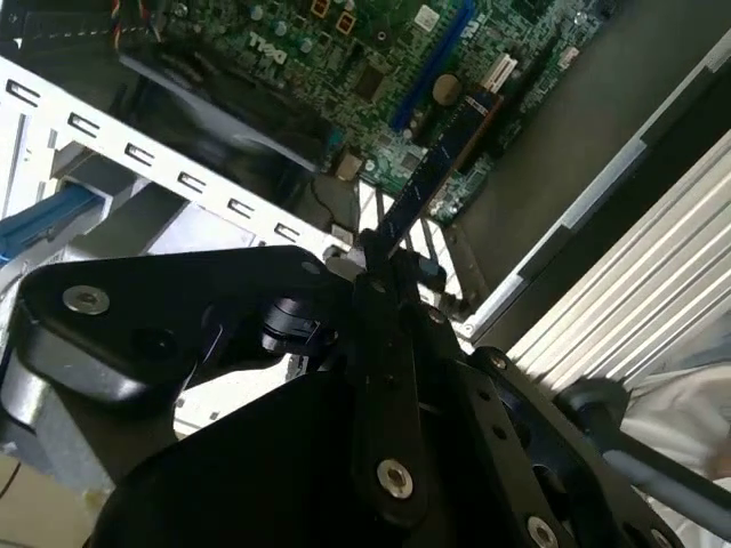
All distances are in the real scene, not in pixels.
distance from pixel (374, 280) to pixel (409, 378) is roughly 4cm
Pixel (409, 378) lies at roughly 9cm from the camera.
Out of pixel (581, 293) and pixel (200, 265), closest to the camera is pixel (200, 265).
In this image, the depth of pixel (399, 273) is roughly 14cm.
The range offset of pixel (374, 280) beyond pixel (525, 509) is 5cm.
